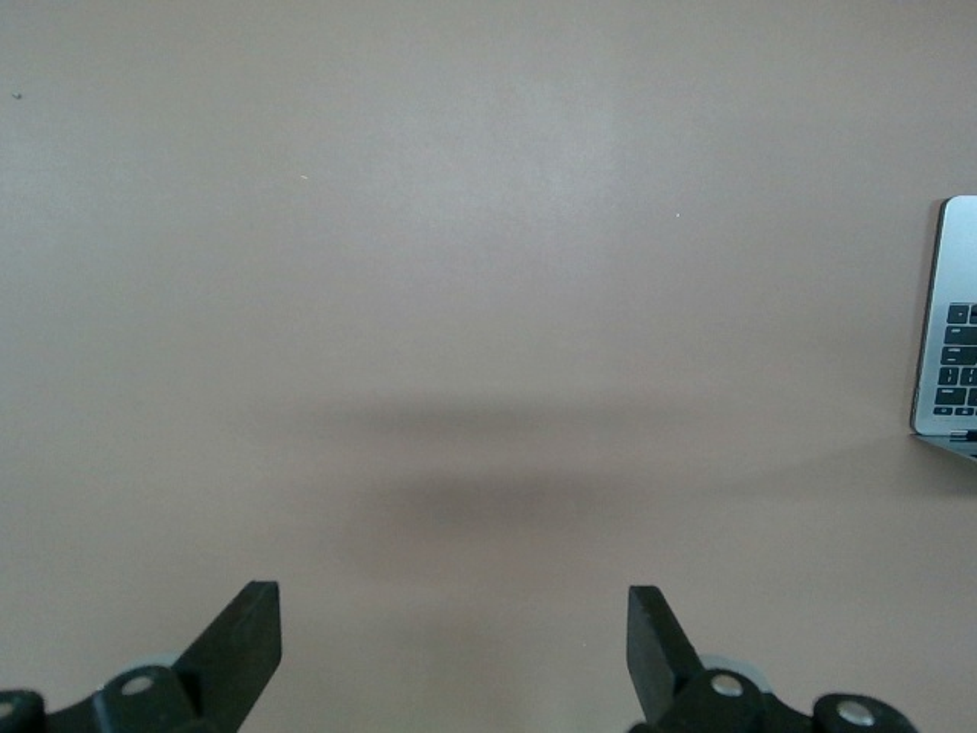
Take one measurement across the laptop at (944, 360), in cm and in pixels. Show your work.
True size: about 21.5 cm
Endpoints: (944, 203), (944, 448)
Size in the image = 448 - 203 = 245 px
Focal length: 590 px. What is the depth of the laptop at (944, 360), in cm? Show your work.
Distance from the camera = focal length * true size / size in the image = 590 * 21.5 / 245 = 51.8 cm
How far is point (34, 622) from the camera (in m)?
0.595
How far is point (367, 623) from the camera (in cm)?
58.4
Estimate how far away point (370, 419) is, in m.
0.549
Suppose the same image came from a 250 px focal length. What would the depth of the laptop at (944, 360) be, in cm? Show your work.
Distance from the camera = focal length * true size / size in the image = 250 * 21.5 / 245 = 21.9 cm
